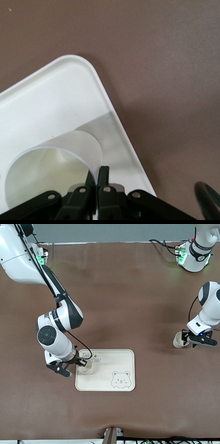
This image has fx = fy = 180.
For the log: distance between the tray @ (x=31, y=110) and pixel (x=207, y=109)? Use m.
0.205 m.
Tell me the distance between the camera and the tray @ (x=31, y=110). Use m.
0.223 m.
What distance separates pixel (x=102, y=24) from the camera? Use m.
0.200 m.
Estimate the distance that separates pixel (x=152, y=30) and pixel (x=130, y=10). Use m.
0.032 m.
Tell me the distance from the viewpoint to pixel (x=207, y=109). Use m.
0.188 m.
